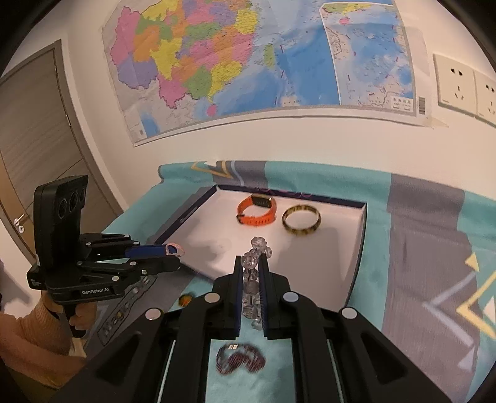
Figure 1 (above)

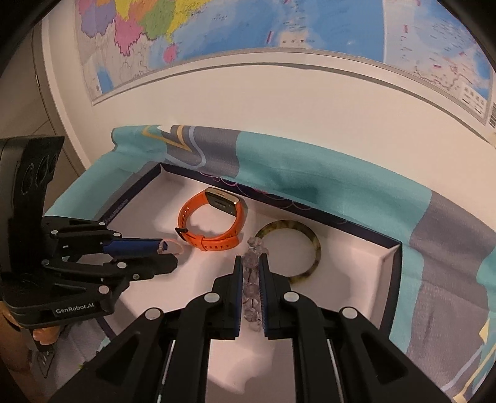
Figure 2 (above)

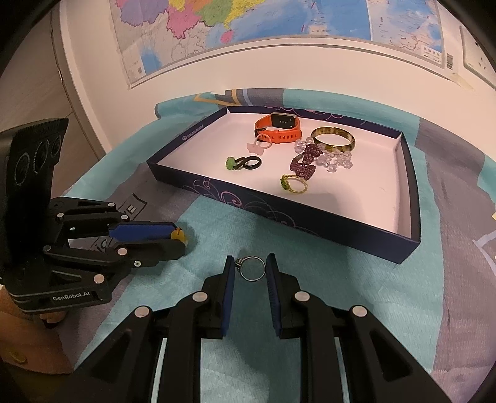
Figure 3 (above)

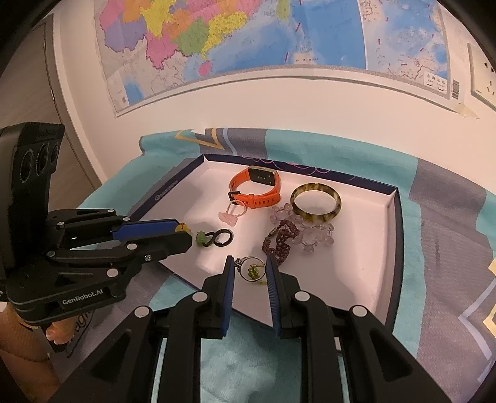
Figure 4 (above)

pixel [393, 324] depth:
8 centimetres
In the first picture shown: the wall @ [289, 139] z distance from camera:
35 centimetres
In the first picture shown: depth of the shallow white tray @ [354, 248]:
23 centimetres
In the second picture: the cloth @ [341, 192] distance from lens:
20 centimetres
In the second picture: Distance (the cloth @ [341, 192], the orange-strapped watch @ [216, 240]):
15 centimetres
